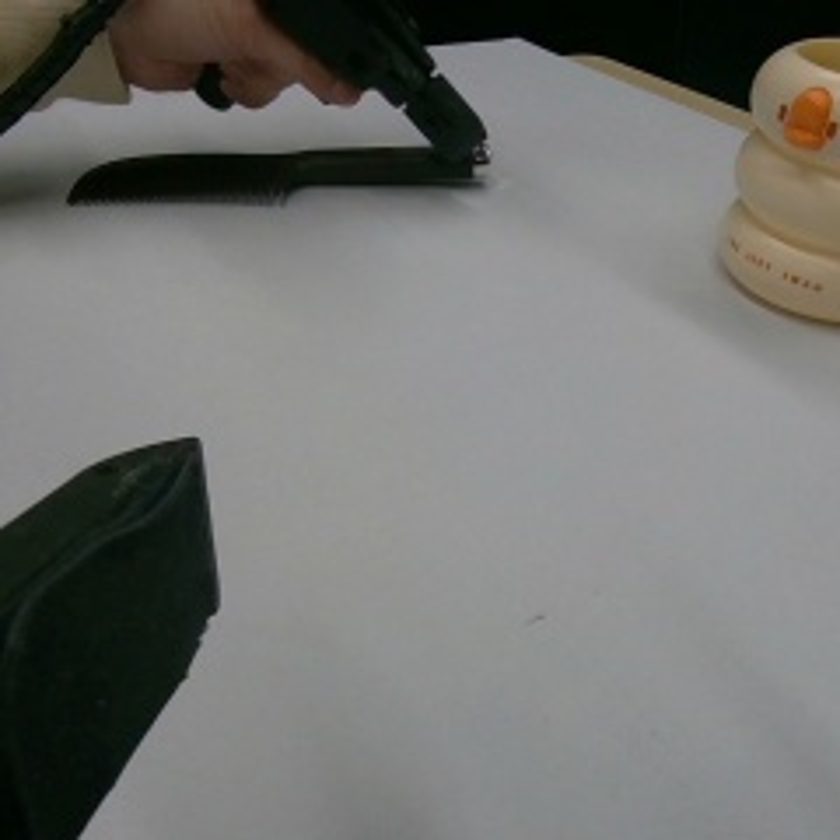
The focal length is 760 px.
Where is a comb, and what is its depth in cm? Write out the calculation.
Location: (159, 180)
Endpoints: (74, 183), (473, 169)
Apparent size = sqrt((473 - 74)^2 + (183 - 169)^2) = 399 px
True size ≈ 21.5 cm
Depth = focal length * true size / apparent size = 760 * 21.5 / 399 = 41.0 cm
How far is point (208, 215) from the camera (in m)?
0.39
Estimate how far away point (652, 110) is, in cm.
57.2
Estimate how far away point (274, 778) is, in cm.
16.7
